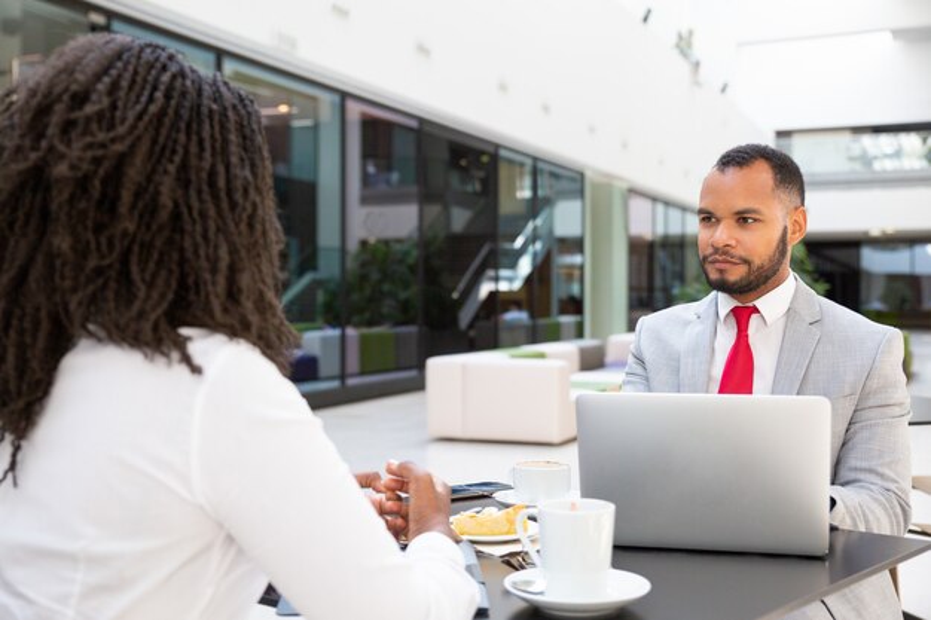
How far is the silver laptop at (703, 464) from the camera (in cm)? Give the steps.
Edges: (578, 471), (831, 477)
Physical span: about 37.0 cm
Apparent span = sqrt((831 - 578)^2 + (477 - 471)^2) = 253 px
Focal length: about 990 px
Distance from the camera = focal length * physical span / apparent span = 990 * 37.0 / 253 = 144.8 cm
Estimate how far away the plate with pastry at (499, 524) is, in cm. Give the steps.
Edges: (453, 530), (536, 523)
Physical span: about 13.5 cm
Apparent span = sqrt((536 - 453)^2 + (530 - 523)^2) = 83 px
Distance from the camera = focal length * physical span / apparent span = 990 * 13.5 / 83 = 161.0 cm
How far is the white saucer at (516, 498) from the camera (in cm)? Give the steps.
Edges: (494, 500), (531, 498)
Physical span: about 7.0 cm
Apparent span = sqrt((531 - 494)^2 + (500 - 498)^2) = 37 px
Distance from the camera = focal length * physical span / apparent span = 990 * 7.0 / 37 = 187.3 cm
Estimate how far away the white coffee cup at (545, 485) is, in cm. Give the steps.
Edges: (512, 483), (571, 483)
Physical span: about 10.6 cm
Apparent span = 571 - 512 = 59 px
Distance from the camera = focal length * physical span / apparent span = 990 * 10.6 / 59 = 177.9 cm
